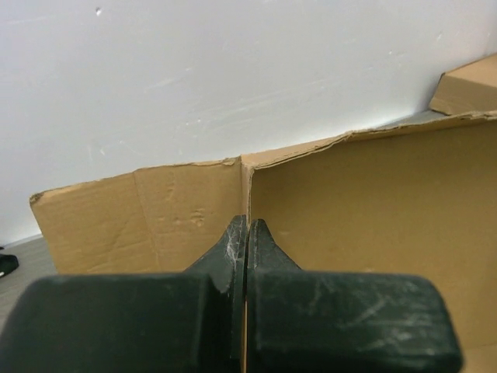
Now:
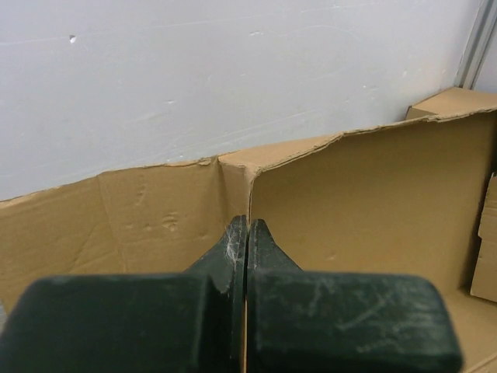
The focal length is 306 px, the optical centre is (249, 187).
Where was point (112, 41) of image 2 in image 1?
[133, 12]
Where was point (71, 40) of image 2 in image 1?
[97, 13]
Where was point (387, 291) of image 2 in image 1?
on the gripper
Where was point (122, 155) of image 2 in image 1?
[145, 118]
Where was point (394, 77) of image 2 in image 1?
[426, 42]
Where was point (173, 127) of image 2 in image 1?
[191, 93]
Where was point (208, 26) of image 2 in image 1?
out of view
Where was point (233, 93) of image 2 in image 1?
[248, 60]
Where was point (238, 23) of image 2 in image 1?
out of view
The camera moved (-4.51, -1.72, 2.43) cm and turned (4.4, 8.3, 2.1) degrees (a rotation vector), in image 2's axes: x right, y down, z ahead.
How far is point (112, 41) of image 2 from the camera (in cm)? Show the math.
Same point in image 1: (133, 12)
Lens distortion: small
Corrected for the turn = (133, 12) rotated by (-4.4, -8.3, -2.1) degrees = (79, 36)
Disparity in x = 79 - 112 = -33 px
Pixels from centre = 79 - 249 = -170 px
Depth = (focal length × move right - pixels from centre × move ahead) / disparity = (306 × (-4.51) - (-170) × 2.43) / (-33) = (-1380.06 - (-413.1)) / (-33) = -966.96 / (-33) = 29.3 cm
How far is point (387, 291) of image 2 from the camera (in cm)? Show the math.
Same point in image 1: it moves with the camera, so can't triangulate
Depth ≈ 3.4 cm
